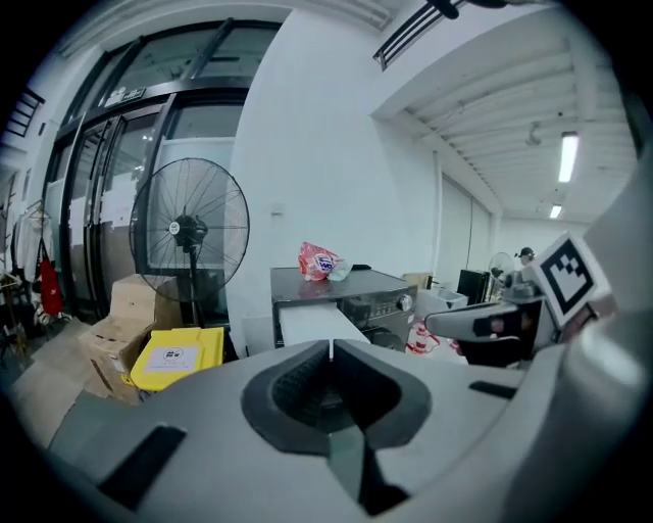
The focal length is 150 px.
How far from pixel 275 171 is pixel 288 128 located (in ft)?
1.299

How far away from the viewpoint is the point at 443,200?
200.8 centimetres

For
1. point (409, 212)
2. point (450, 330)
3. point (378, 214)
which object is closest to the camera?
point (450, 330)

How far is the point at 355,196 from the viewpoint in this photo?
1.272 metres

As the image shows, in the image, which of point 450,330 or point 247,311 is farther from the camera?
point 247,311

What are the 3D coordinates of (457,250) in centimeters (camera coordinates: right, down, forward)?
(239.3, -20.7, 234.3)

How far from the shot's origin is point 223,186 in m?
0.785

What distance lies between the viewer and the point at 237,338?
3.346ft

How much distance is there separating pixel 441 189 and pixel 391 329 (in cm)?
215.1

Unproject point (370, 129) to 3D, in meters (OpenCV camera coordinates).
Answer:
(0.431, -1.340, 1.234)

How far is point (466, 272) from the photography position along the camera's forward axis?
75.94 inches

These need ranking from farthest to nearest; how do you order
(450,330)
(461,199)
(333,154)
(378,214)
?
(461,199), (378,214), (333,154), (450,330)

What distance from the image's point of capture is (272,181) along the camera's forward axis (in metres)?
1.013

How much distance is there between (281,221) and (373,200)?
861mm

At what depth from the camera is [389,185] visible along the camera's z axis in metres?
1.391

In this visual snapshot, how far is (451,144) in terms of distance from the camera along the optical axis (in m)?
1.610

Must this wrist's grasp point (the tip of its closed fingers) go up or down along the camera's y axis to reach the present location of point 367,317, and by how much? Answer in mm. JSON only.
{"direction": "down", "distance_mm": 137}

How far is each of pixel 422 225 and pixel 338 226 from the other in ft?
3.768

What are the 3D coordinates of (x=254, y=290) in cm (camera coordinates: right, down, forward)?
(-54.2, 21.2, 105.8)

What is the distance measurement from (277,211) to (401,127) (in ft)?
5.813

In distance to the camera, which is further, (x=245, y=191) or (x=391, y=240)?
(x=391, y=240)

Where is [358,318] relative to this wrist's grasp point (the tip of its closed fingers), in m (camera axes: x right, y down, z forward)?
(0.094, 0.134, 0.379)

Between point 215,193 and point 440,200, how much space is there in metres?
2.441

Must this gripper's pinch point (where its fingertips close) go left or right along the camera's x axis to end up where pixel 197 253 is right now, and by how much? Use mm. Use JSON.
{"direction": "left", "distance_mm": 781}

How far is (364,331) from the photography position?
50.4 centimetres

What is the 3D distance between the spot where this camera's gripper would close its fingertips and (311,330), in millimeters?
270

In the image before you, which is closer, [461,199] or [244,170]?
[244,170]
